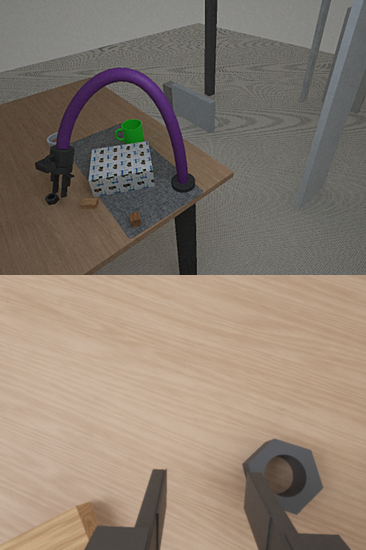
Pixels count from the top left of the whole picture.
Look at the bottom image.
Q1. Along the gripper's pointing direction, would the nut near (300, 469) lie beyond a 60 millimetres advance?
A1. no

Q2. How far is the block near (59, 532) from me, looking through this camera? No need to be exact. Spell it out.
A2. one hundred forty-four millimetres

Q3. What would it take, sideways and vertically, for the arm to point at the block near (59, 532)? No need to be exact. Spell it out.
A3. eighty-three millimetres to the left / thirty-seven millimetres down

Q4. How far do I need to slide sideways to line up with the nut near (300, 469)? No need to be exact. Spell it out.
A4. sixty millimetres to the right

